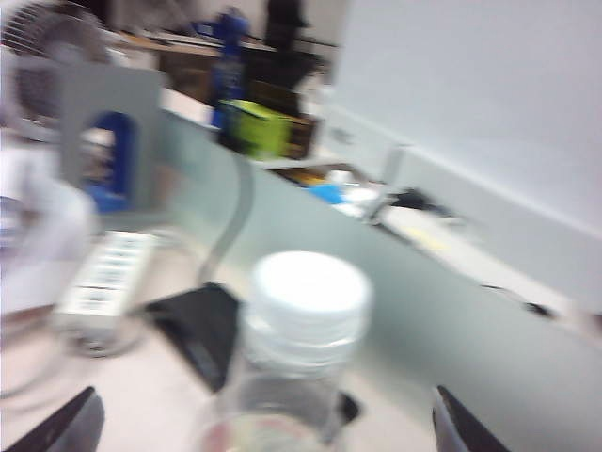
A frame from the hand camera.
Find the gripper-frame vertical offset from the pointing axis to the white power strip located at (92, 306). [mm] down by 210
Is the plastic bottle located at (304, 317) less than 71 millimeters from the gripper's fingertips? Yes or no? yes
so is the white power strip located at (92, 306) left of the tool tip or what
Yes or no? yes
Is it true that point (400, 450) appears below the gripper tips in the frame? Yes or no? yes
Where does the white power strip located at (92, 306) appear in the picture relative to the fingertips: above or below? above
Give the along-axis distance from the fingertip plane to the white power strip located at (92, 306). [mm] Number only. 255
